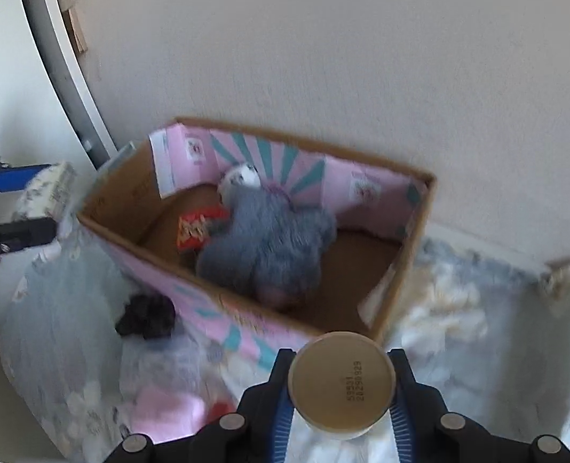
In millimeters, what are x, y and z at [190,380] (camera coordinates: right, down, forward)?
(-87, 126, 258)

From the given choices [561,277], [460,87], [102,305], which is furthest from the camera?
[102,305]

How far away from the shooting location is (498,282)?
267 mm

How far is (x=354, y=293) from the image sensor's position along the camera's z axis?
0.933 ft

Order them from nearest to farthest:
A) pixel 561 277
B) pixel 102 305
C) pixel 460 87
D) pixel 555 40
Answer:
pixel 555 40 → pixel 460 87 → pixel 561 277 → pixel 102 305

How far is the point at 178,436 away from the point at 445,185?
0.286 meters

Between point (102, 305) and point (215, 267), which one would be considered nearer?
point (215, 267)

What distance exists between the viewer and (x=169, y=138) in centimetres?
35.7

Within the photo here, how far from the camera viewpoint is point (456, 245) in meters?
0.280

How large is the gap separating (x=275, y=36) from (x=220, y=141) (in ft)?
0.443

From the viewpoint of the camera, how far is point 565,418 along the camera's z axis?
14.1cm

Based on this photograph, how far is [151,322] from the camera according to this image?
266 millimetres

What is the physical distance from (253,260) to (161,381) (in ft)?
0.474

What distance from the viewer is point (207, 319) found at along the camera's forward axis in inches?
10.14

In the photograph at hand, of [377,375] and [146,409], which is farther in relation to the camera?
[146,409]

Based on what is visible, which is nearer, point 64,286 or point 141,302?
point 141,302

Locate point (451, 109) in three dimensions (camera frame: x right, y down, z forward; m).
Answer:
(0.113, -0.092, 0.201)

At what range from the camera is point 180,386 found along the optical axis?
0.838 ft

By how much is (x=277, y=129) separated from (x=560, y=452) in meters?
0.315

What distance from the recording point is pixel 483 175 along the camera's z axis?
221 millimetres

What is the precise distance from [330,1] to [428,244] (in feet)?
0.771

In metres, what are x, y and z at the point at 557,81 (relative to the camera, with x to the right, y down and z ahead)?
(0.161, -0.104, 0.137)

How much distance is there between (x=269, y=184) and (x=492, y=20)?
0.263 metres
